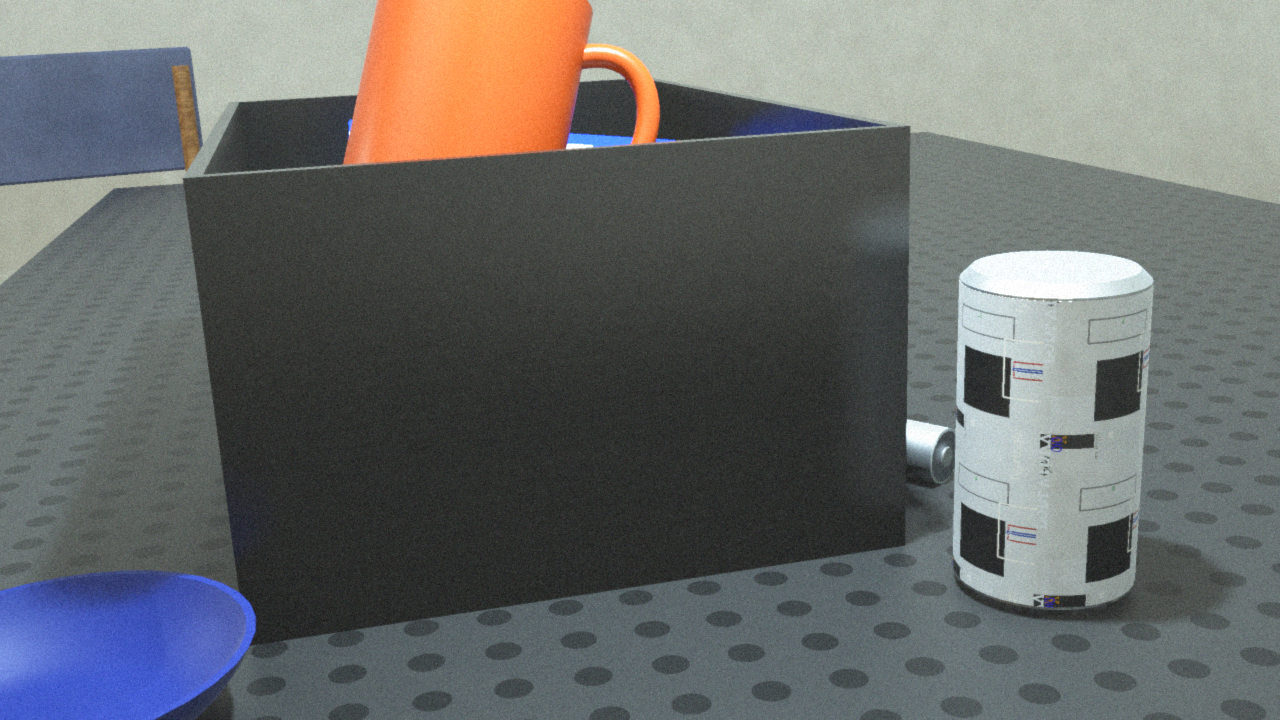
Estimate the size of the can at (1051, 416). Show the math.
True size ~ 13.1 cm
Edges: (1045, 614), (1057, 251)
Apparent size = sqrt((1057 - 1045)**2 + (614 - 251)**2) = 363 px
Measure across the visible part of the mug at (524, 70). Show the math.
True size ~ 11.7 cm
Edges: (360, 82), (641, 62)
Apparent size = sqrt((641 - 360)**2 + (82 - 62)**2) = 282 px
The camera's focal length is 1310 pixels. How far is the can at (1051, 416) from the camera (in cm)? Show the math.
Depth = focal length * true size / apparent size = 1310 * 13.1 / 363 = 47.3 cm
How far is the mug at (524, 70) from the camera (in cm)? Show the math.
Depth = focal length * true size / apparent size = 1310 * 11.7 / 282 = 54.4 cm
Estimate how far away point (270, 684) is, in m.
0.448
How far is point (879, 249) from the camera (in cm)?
50.0
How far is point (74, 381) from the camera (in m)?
0.834
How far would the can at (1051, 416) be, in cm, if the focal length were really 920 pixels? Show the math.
Depth = focal length * true size / apparent size = 920 * 13.1 / 363 = 33.2 cm
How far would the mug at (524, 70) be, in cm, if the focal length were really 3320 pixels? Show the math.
Depth = focal length * true size / apparent size = 3320 * 11.7 / 282 = 137.7 cm
